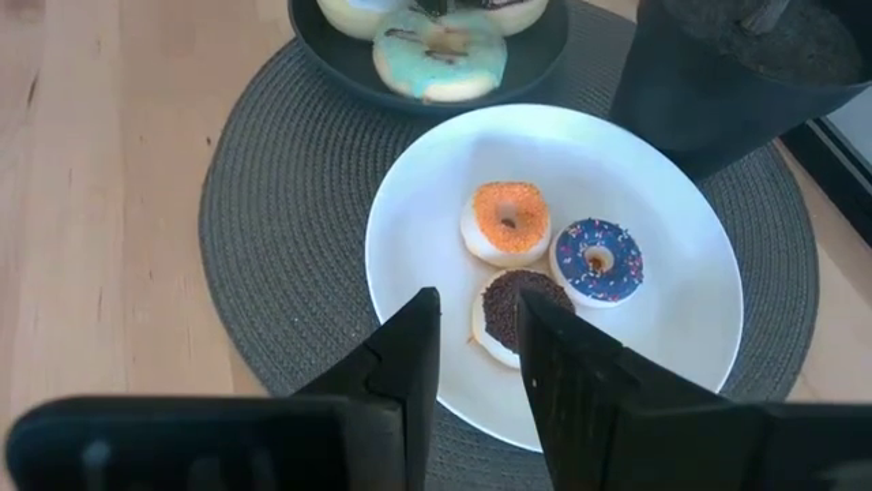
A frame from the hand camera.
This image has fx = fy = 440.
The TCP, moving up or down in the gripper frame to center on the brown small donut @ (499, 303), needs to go 4.4cm down.
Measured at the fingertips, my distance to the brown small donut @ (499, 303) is 10.3cm.
